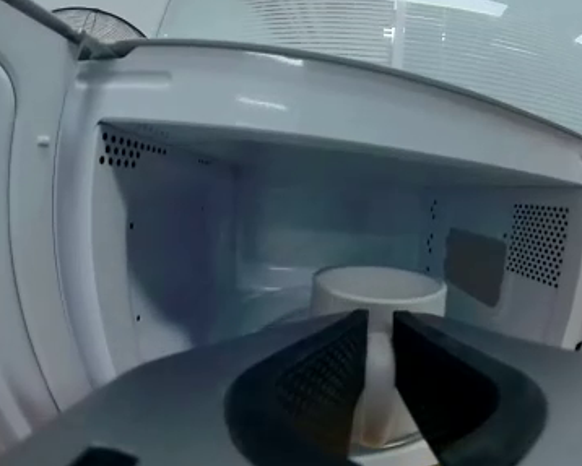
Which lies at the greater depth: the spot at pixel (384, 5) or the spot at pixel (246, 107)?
the spot at pixel (384, 5)
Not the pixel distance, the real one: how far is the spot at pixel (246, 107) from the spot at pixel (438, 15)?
97.7 cm
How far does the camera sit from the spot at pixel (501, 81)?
51.1 cm
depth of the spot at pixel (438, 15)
54.5 cm
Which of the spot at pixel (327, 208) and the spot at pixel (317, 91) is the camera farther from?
the spot at pixel (327, 208)
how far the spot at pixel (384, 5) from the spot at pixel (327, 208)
84.3 cm
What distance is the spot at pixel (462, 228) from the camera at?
24.2 cm
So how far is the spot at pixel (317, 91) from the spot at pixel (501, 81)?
90.6 cm
